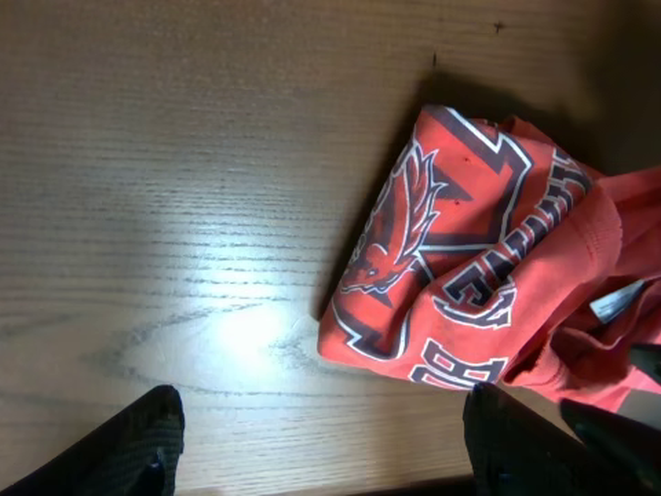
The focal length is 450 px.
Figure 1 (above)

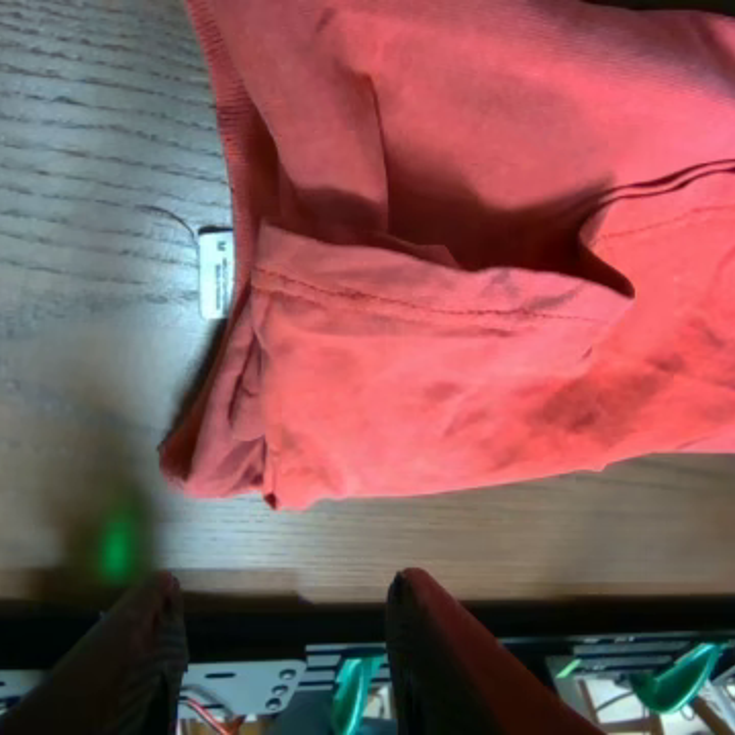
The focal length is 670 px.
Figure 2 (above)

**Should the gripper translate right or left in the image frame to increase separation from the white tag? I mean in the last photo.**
Right

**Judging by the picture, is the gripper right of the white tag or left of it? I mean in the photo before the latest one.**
Left

